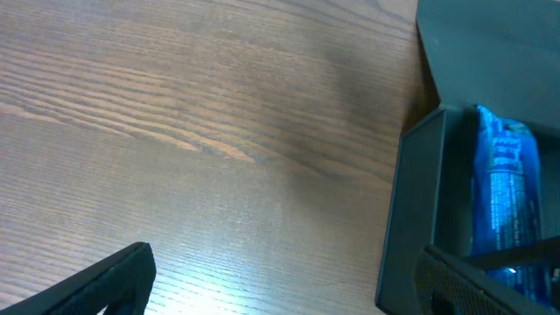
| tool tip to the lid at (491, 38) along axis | 316 millimetres |
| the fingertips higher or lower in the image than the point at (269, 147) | lower |
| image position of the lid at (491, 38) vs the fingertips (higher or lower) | higher |
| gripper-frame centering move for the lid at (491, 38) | 264 millimetres to the right; 51 millimetres up |
